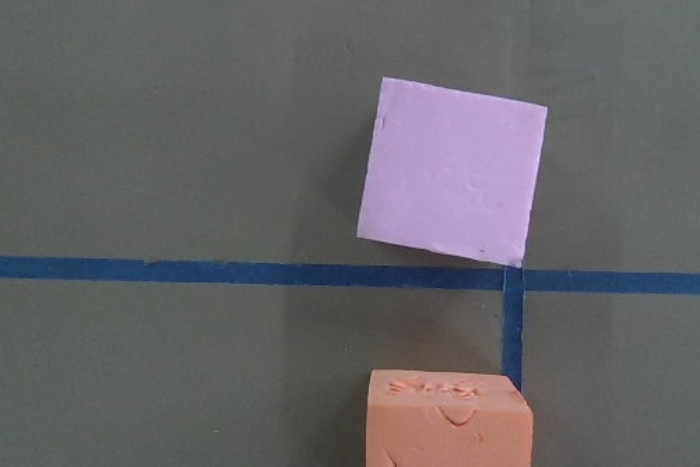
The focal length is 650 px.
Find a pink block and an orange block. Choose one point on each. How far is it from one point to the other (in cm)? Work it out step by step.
Pink block: pixel (453, 169), depth ≈ 23.8 cm
Orange block: pixel (450, 450), depth ≈ 22.5 cm
Offset in the image plane ≈ 9.8 cm
Depth offset = 23.8 - 22.5 = 1.3 cm
Total distance = √(offset in the image plane² + depth offset²) = √(9.8² + 1.3²) = 9.9 cm
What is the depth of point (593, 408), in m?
0.298
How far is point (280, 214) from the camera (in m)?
0.294
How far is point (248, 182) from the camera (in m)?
0.293
